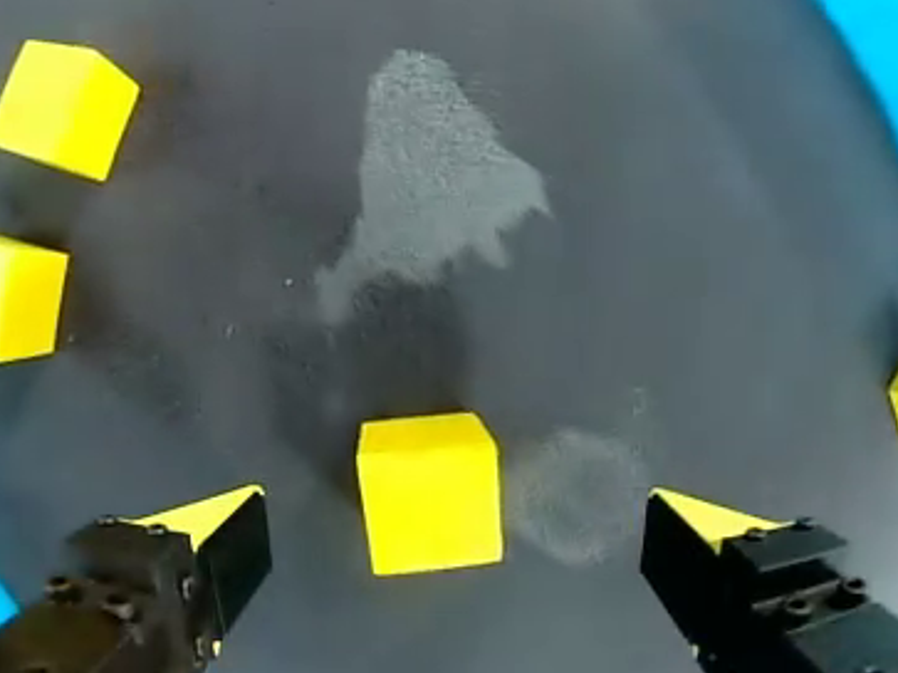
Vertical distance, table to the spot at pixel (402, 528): 3.1 centimetres
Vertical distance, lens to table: 13.6 centimetres
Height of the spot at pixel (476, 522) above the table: 3.0 centimetres
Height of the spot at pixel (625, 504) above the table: 0.0 centimetres
